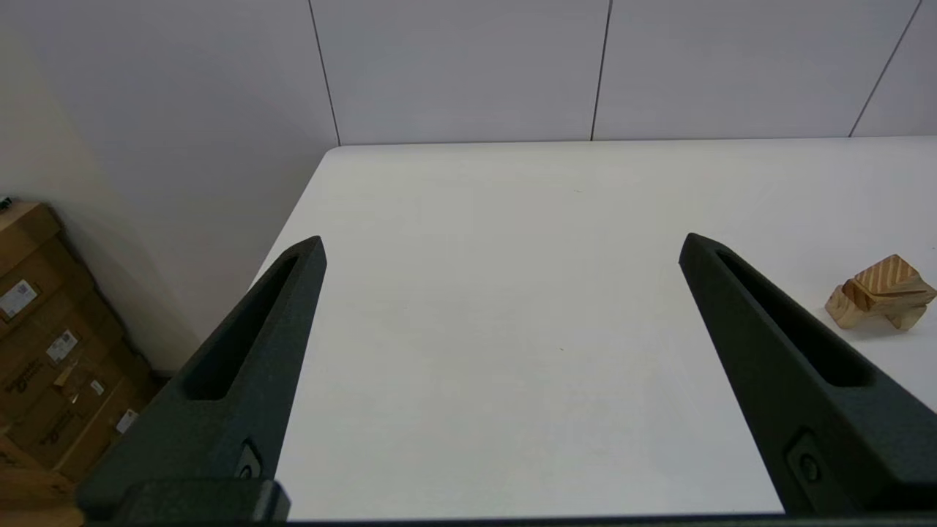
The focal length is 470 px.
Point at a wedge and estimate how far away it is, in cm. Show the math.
Pixel: (886, 276)
Edge pixels: (855, 276), (909, 329)
Size in pixels = sqrt((909 - 855)^2 + (329 - 276)^2) = 76 px
Physical size: about 6.9 cm
Depth = focal length * physical size / size in pixels = 470 * 6.9 / 76 = 42.7 cm
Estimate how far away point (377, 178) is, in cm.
64.9
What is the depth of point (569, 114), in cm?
70.4
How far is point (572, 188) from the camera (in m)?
0.622
